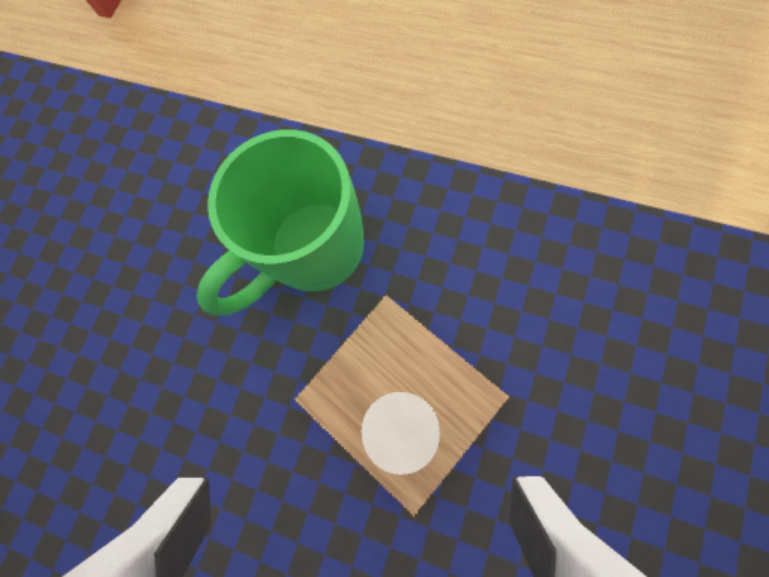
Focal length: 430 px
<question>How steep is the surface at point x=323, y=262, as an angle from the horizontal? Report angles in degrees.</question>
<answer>88 degrees.</answer>
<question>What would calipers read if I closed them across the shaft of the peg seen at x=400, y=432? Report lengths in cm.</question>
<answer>3.6 cm.</answer>
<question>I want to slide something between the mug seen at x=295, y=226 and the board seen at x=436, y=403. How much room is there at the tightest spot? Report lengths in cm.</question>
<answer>2.7 cm.</answer>
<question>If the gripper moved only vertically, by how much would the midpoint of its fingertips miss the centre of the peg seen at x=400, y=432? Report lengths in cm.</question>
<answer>1.6 cm.</answer>
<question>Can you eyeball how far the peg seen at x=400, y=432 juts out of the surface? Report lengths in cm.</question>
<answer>3.7 cm.</answer>
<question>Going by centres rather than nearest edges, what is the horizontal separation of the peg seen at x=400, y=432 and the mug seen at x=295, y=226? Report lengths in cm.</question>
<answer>12.7 cm.</answer>
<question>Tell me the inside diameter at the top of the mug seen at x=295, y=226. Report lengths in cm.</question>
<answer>6.5 cm.</answer>
